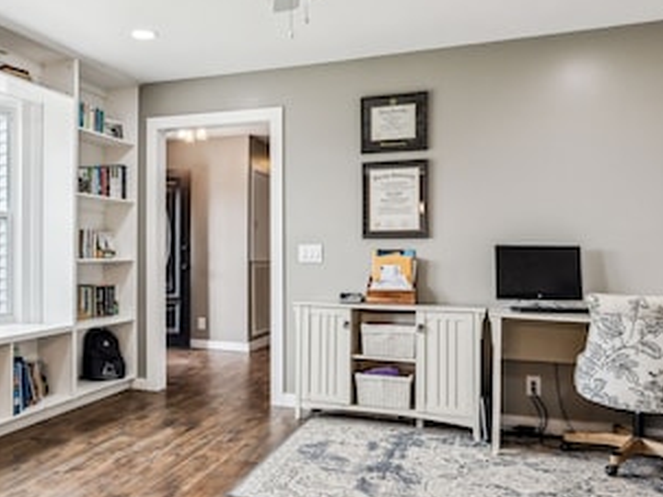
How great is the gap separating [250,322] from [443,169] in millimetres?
3431

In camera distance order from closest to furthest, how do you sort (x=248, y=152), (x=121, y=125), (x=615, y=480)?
(x=615, y=480)
(x=121, y=125)
(x=248, y=152)

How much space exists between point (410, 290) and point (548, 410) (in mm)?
1090

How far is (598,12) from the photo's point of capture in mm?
3854

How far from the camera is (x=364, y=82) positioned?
177 inches

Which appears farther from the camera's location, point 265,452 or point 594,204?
point 594,204

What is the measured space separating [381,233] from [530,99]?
121 cm

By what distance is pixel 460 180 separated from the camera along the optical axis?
433cm

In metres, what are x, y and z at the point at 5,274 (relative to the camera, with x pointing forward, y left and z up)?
(3.98, 2.19, -0.18)

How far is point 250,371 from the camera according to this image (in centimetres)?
586

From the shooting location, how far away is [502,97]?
4.28 metres

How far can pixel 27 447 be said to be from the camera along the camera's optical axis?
3.30 meters

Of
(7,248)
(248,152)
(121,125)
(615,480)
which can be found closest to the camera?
(615,480)

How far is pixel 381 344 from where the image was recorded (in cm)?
410

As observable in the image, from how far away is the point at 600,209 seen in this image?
414 cm

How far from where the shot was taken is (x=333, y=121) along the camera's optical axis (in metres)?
4.53

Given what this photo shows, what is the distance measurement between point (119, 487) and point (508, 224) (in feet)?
9.20

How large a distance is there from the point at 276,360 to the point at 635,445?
2.20 m

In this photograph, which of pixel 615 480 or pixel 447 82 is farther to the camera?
pixel 447 82

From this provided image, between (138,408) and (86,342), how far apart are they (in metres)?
0.69

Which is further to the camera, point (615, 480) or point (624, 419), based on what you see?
point (624, 419)

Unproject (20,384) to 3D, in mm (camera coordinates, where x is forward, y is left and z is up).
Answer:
(3622, 1900, -830)

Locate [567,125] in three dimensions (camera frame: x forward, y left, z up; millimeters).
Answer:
(4190, -1379, 735)
